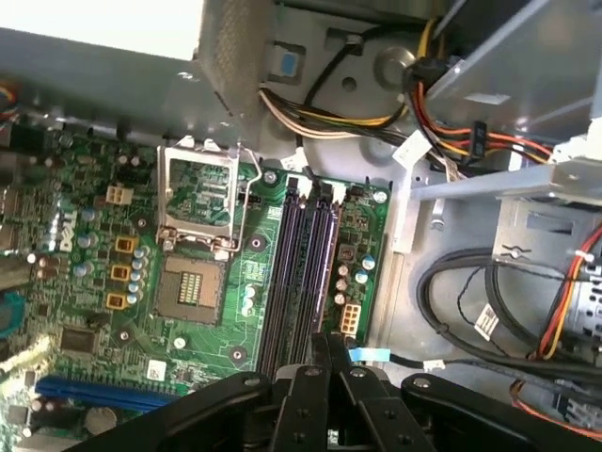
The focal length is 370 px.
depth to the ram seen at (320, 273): 23.7cm.
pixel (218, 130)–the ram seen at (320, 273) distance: 10.7cm.
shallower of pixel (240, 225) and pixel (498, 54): Pixel (498, 54).
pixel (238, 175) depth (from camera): 21.5cm.
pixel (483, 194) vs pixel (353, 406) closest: Pixel (353, 406).
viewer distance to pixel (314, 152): 24.8cm.
